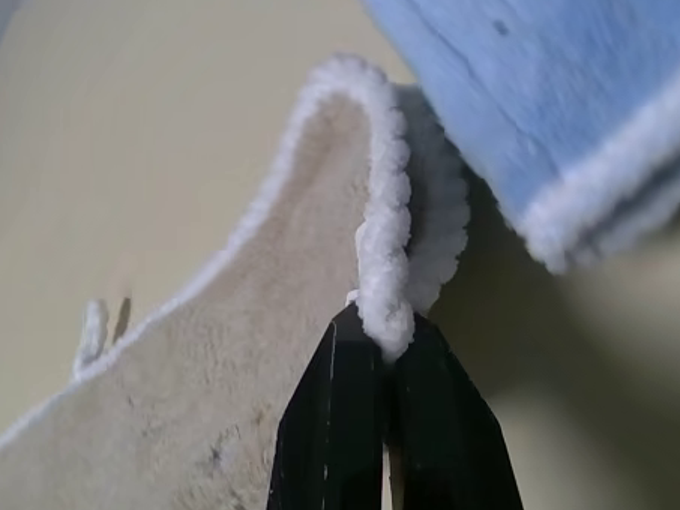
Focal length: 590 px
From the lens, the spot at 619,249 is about 0.132 metres away.
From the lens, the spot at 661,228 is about 0.128 metres away.
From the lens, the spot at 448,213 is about 0.144 metres away.
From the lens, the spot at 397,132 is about 0.145 metres away.
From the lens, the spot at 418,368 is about 0.100 metres away.
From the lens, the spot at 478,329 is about 0.158 metres away.
